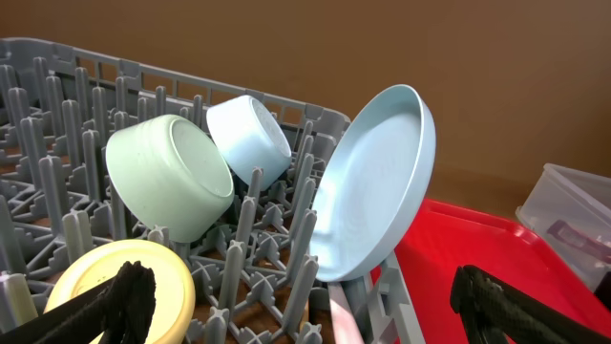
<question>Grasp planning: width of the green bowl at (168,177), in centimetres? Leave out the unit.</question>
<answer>10.3</answer>
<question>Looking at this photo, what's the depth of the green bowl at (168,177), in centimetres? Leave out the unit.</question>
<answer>22.9</answer>
